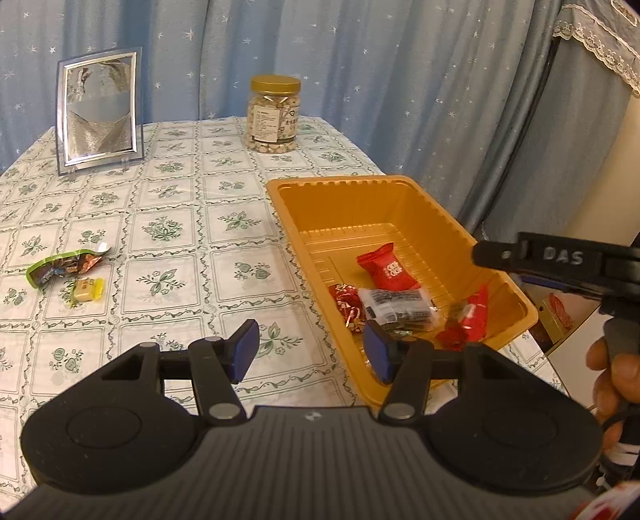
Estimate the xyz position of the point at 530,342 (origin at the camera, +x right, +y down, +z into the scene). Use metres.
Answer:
(0.274, 0.112, 0.289)

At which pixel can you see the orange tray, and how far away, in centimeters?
[331, 184], 36.4 centimeters

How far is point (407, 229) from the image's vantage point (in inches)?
15.86

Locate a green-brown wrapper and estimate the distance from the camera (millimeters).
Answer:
(64, 265), 243 millimeters

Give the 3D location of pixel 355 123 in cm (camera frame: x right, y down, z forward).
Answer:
(14.3, -43.1, 91.9)

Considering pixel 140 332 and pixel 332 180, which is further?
pixel 332 180

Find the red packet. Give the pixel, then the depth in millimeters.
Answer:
[468,315], 226 millimeters

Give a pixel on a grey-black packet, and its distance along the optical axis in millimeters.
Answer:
(395, 306), 271 millimeters

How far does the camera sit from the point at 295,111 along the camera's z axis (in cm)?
51.1

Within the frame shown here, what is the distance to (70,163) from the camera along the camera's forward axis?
14.99 inches

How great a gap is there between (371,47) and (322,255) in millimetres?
755

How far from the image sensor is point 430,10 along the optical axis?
612 mm

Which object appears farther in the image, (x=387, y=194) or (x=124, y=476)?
(x=387, y=194)

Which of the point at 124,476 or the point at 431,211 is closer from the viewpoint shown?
the point at 124,476

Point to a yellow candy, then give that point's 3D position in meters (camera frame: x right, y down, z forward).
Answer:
[86,289], at (-0.232, 0.038, 0.241)

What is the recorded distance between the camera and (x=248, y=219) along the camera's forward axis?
38.0 cm

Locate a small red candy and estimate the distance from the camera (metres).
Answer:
(345, 300), 0.279 metres

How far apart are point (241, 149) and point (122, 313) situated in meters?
0.391

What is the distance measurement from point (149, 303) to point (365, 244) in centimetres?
26.8

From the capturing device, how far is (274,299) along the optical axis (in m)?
0.295

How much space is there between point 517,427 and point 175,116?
80.1cm

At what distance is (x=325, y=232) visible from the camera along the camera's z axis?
387 mm

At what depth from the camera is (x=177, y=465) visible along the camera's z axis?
4.1 centimetres
